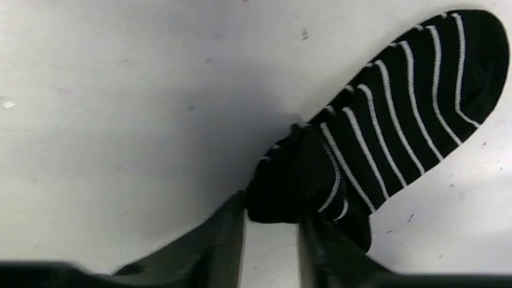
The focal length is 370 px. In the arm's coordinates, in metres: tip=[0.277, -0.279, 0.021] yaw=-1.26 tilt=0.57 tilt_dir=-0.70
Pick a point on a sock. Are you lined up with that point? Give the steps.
Sock: at (418, 101)
Going straight down, the gripper lands at: (270, 203)
Offset right in the image: about 0.074 m
Offset up in the image: about 0.030 m
Image right, in the arm's axes = (cos(yaw), sin(yaw)) = (cos(-1.26), sin(-1.26)) = (0.306, -0.952)
Image up, in the arm's axes = (-sin(yaw), cos(yaw)) = (0.952, 0.306)
Move = offset right * image right + offset up * image up = 0.074 * (0.306, -0.952) + 0.030 * (0.952, 0.306) = (0.051, -0.061) m
New position = tip + move = (0.277, -0.279) + (0.051, -0.061) = (0.328, -0.340) m
Distance to move = sqrt(0.051^2 + (-0.061)^2) = 0.080 m
Lined up (within 0.02 m)? 0.080 >= 0.02, so no
